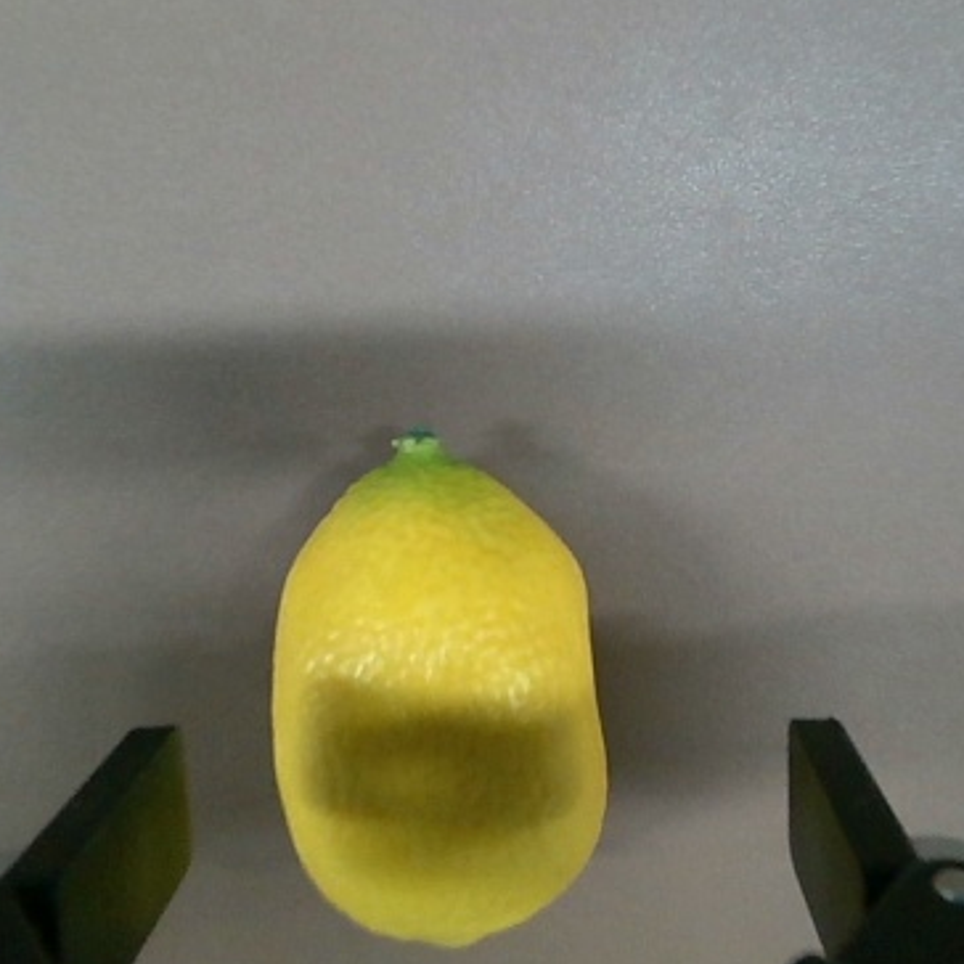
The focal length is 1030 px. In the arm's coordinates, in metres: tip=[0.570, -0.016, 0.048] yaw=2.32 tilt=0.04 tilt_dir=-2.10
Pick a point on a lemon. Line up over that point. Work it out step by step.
Lemon: pixel (435, 692)
Spot straight below the gripper: (489, 733)
Error right in the image ~ -0.009 m
Error up in the image ~ 0.007 m
Image right, in the arm's axes = (cos(yaw), sin(yaw)) = (cos(2.32), sin(2.32)) = (-0.681, 0.732)
Image up, in the arm's axes = (-sin(yaw), cos(yaw)) = (-0.732, -0.681)
Move = error right * image right + error up * image up = -0.009 * (-0.681, 0.732) + 0.007 * (-0.732, -0.681) = (0.001, -0.011) m
Target = tip + move = (0.570, -0.016) + (0.001, -0.011) = (0.571, -0.027) m
Length of the move = sqrt(0.001**2 + (-0.011)**2) = 0.011 m
Lined up already (within 0.02 m)? 0.011 < 0.02, so yes
